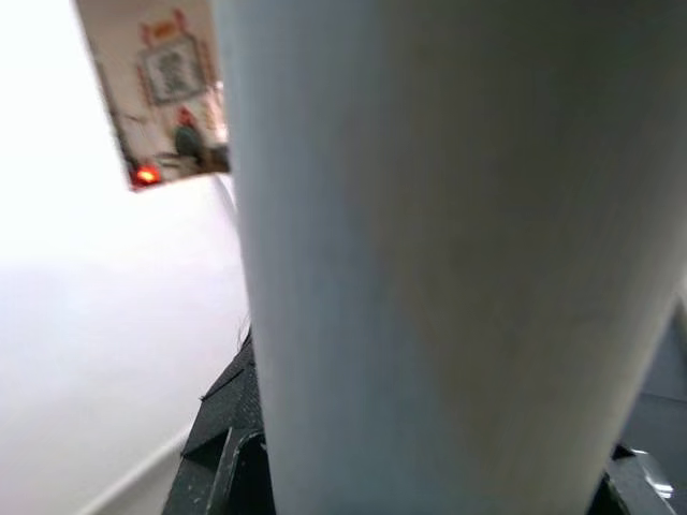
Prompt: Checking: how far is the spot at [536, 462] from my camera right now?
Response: 5.8 cm

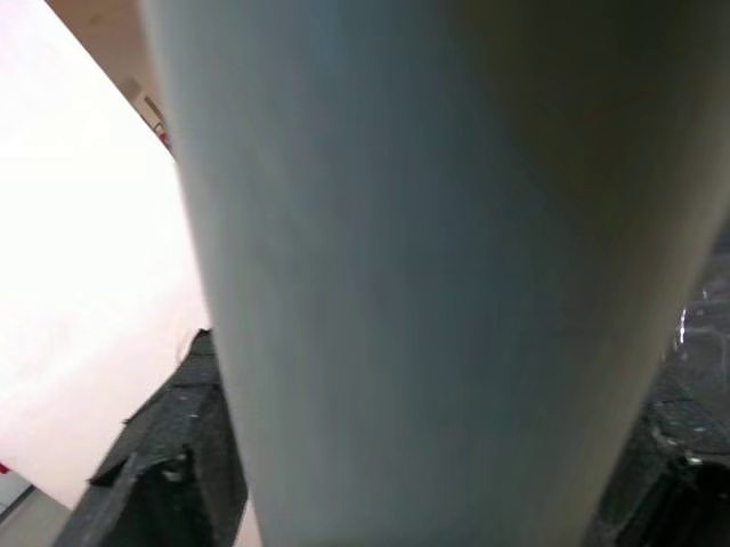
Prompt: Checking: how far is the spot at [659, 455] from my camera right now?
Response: 6.2 cm

